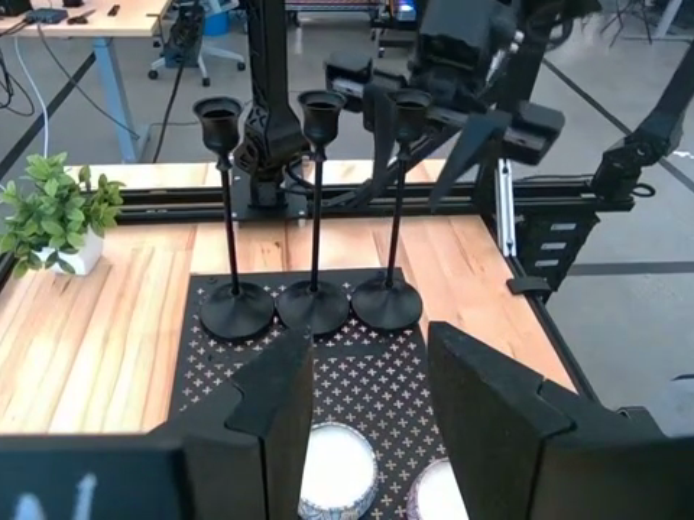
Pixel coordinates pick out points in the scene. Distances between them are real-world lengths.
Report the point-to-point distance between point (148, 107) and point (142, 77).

0.53 metres

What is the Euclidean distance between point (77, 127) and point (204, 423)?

3.18 metres

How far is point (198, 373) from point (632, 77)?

4.44 metres

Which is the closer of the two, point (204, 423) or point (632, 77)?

point (204, 423)

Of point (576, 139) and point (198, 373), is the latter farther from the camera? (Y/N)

N

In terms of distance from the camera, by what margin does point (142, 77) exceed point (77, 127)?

0.66 metres

